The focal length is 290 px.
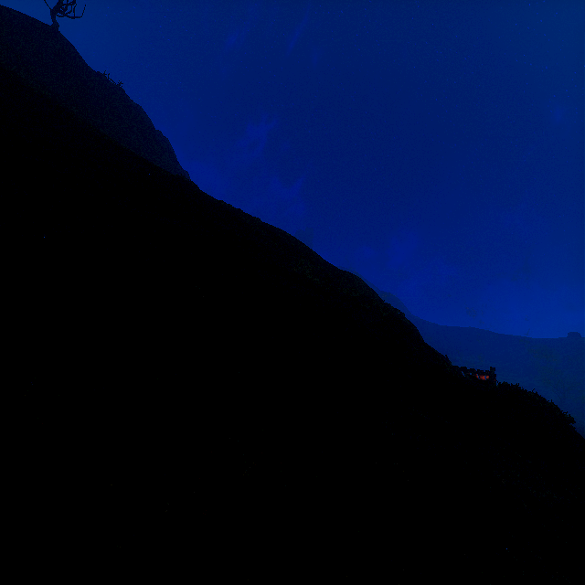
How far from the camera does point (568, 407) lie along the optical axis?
59562 millimetres

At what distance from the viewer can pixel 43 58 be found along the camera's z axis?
20.0 metres

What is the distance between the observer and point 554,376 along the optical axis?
76312 millimetres

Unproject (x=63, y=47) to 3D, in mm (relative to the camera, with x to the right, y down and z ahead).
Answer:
(-16904, -18119, 21594)

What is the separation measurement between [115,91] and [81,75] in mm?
3748

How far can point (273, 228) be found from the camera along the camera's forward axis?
43.6 ft

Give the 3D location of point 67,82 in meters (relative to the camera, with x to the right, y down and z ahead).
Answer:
(-15.85, -14.76, 20.58)

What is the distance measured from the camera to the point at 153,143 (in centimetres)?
2783

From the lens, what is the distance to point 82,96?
2077cm

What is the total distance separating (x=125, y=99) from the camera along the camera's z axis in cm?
2647

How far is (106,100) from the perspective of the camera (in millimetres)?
23422

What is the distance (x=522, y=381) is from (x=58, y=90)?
4022 inches

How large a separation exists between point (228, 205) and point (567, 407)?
79.9 meters

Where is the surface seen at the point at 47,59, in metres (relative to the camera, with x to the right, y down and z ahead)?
(-16.95, -16.13, 20.28)

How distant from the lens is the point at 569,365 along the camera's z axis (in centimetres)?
7669
